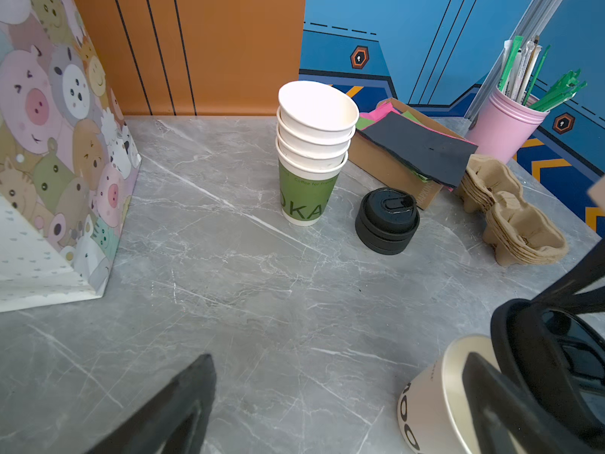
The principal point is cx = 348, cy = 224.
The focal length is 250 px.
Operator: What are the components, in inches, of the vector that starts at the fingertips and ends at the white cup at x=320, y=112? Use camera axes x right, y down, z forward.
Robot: (-0.8, -6.6, 7.6)
